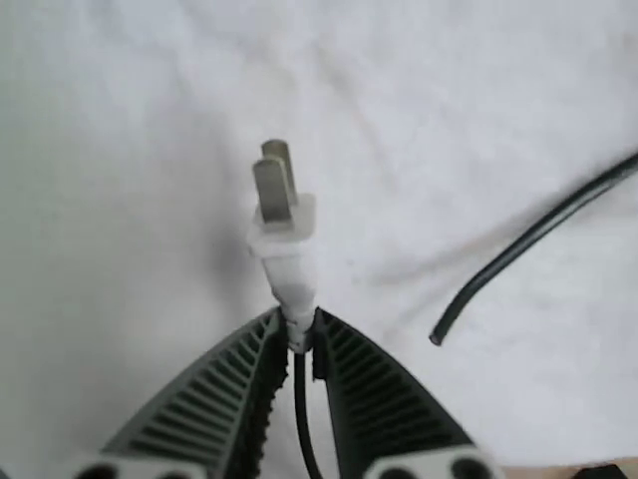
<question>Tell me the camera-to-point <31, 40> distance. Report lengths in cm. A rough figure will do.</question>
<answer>Approx. 13 centimetres</answer>
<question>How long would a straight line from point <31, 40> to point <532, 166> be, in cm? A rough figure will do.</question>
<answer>Approx. 15 centimetres</answer>
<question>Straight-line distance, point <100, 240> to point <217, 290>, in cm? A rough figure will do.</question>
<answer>Approx. 4 centimetres</answer>
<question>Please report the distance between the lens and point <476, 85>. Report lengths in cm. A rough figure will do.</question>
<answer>Approx. 13 centimetres</answer>
